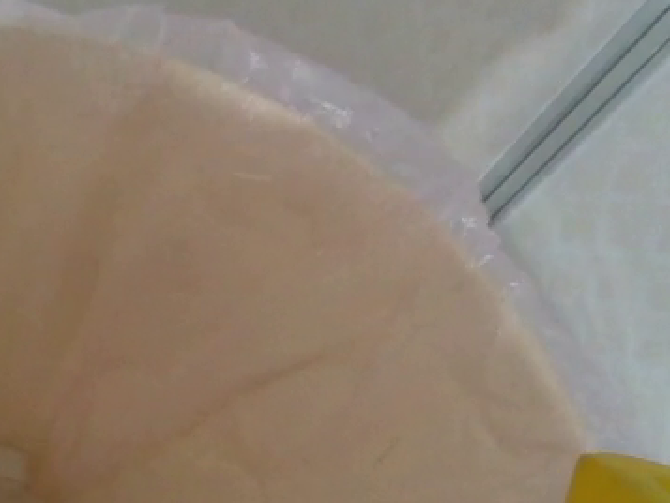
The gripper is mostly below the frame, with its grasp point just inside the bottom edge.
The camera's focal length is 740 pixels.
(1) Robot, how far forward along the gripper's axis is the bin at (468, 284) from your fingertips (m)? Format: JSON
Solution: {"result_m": 0.124}
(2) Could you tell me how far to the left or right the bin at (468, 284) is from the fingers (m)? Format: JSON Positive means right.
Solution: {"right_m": 0.061}
